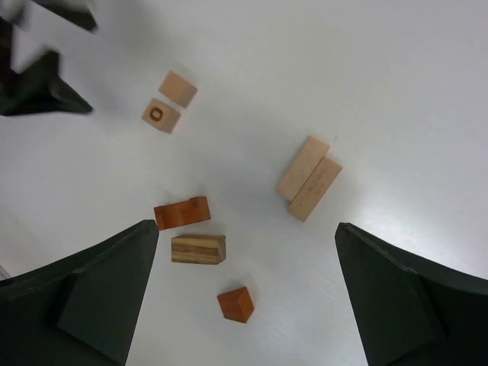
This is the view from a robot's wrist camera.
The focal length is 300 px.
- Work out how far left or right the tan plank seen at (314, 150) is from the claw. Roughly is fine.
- 3 in right
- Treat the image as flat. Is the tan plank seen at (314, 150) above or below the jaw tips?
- above
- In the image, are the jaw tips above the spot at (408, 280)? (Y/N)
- Y
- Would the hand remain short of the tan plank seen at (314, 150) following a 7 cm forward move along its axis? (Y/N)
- Y
